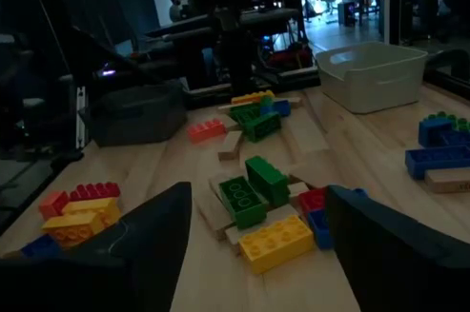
> Reading the image from its right edge, does the small blue brick located at column 317, row 217 come later than the green brick located at column 245, row 206?
no
> A crop window starts centred on the image; to move it farther from the small blue brick located at column 317, row 217, should it slide right or left?
left
